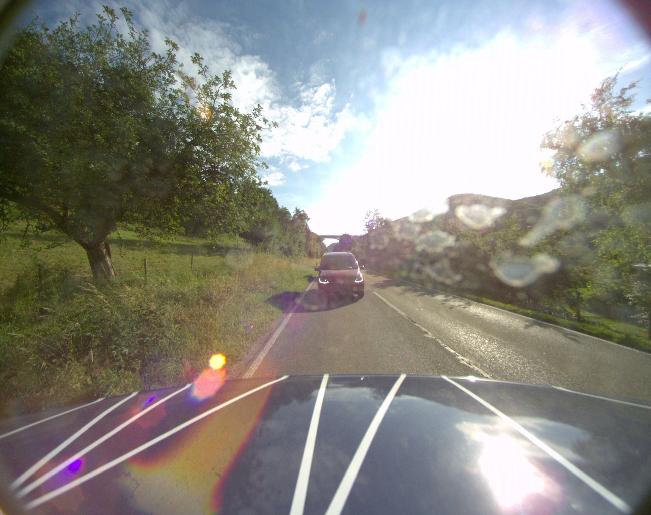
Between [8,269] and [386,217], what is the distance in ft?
182

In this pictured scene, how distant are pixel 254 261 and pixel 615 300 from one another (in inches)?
779

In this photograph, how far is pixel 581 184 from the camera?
36.6 feet

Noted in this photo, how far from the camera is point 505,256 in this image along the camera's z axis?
1143 cm

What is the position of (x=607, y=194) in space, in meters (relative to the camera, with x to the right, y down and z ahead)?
(12.99, -3.03, 10.58)

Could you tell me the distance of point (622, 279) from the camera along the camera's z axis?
9.25 m

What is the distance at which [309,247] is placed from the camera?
58913 millimetres

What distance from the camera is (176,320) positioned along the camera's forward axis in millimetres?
4725

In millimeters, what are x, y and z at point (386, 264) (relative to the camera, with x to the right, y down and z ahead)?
(9298, 625, 35851)

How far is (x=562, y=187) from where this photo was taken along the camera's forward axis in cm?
1129

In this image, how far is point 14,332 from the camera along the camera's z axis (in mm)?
3799

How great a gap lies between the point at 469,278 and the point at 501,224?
3859 mm

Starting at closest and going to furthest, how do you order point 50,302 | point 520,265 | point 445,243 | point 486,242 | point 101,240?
point 50,302 → point 101,240 → point 520,265 → point 486,242 → point 445,243

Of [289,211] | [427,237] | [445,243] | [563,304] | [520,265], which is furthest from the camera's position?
[289,211]

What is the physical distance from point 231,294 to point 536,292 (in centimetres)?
1196

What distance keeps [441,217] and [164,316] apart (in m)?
19.3

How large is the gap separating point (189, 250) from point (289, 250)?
12733 mm

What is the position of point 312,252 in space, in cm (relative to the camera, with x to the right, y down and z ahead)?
(-456, -248, 7057)

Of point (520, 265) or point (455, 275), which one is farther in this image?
point (455, 275)

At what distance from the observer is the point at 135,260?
1335 cm

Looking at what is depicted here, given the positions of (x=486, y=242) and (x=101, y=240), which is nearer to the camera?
(x=101, y=240)

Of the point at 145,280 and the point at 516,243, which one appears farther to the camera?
the point at 516,243

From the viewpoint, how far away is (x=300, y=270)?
23.0 m
